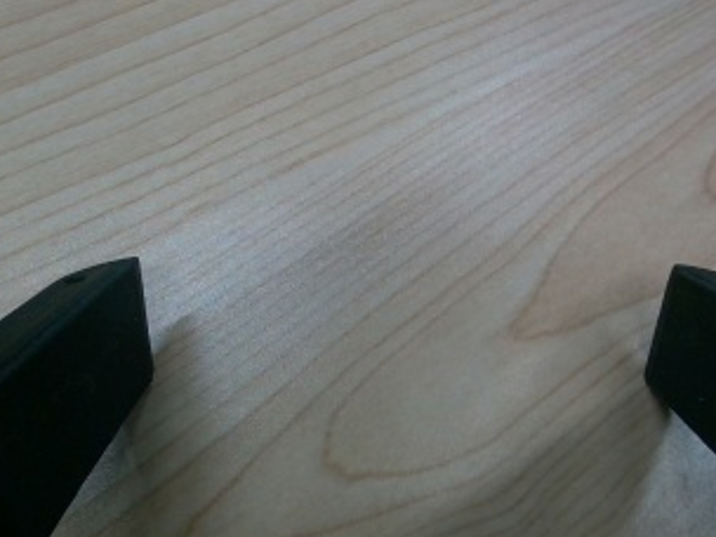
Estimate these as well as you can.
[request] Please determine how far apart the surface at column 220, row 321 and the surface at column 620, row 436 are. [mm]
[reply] 77 mm
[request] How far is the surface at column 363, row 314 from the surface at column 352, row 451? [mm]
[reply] 26 mm
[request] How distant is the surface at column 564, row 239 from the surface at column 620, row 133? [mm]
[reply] 33 mm
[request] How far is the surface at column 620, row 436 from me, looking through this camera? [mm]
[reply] 93 mm
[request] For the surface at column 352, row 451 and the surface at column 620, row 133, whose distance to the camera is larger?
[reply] the surface at column 620, row 133
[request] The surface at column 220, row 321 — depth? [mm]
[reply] 100 mm
